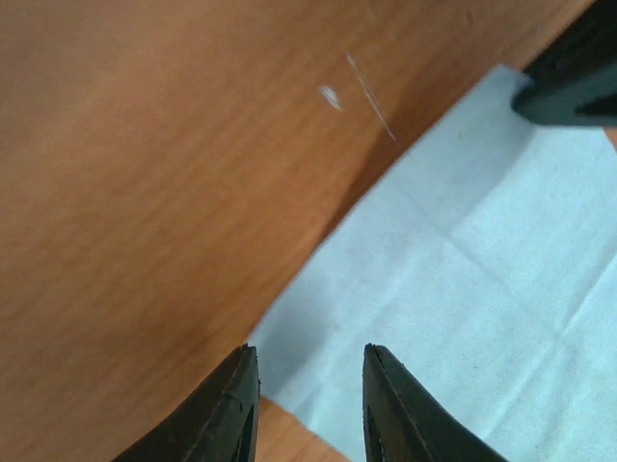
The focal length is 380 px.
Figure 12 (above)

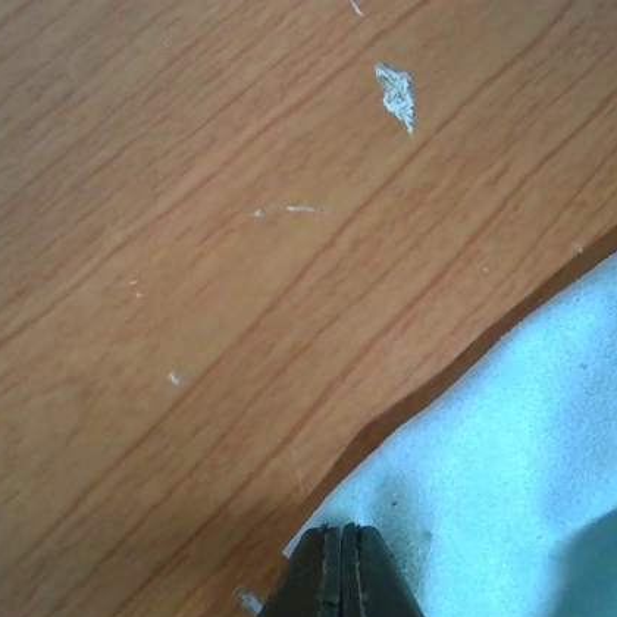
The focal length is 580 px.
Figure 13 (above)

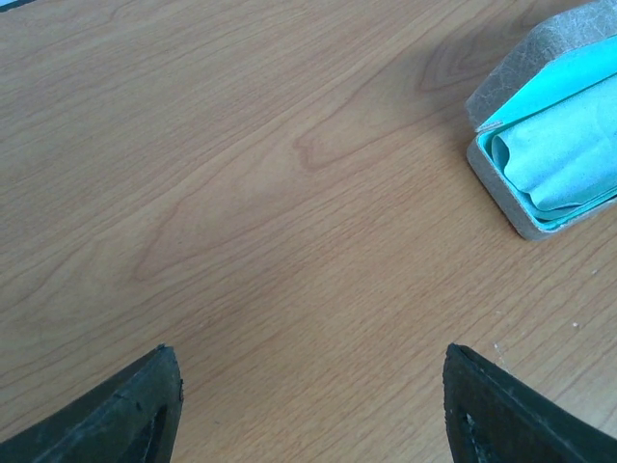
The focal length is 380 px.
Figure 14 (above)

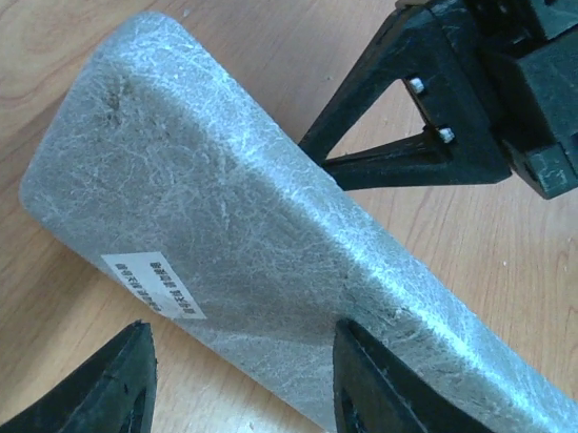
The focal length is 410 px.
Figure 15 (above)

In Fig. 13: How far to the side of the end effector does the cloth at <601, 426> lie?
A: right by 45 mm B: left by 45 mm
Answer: A
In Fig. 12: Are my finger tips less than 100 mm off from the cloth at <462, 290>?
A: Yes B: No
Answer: A
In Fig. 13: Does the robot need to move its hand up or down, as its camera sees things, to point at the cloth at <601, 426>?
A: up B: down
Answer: A
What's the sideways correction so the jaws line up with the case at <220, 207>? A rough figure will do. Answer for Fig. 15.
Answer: Left by 5 mm.
